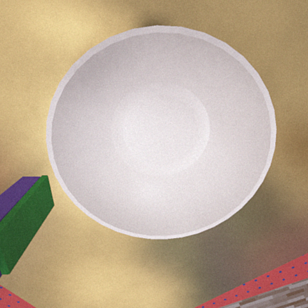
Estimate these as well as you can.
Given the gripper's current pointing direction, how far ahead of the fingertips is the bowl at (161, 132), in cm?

9.1 cm

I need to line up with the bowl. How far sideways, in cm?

Left: 0.9 cm

